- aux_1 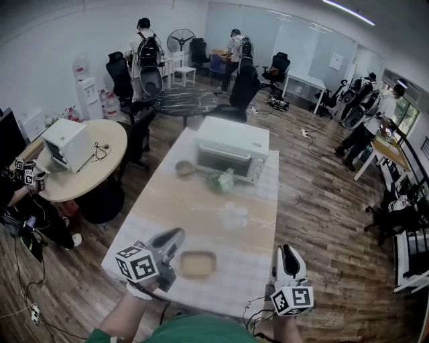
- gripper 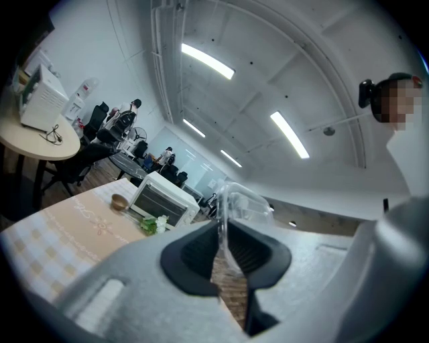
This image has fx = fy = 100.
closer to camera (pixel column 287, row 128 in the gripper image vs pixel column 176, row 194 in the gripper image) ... pixel column 176, row 194 in the gripper image
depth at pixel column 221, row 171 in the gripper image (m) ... 5.5
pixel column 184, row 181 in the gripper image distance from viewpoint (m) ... 4.6
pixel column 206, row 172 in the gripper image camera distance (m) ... 5.2
